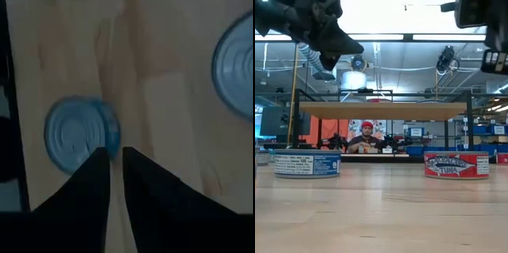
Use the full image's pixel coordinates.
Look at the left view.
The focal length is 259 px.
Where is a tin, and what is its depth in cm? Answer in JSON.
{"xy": [76, 132], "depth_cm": 27.6}
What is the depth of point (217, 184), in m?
0.226
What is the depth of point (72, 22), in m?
0.320
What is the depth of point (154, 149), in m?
0.260
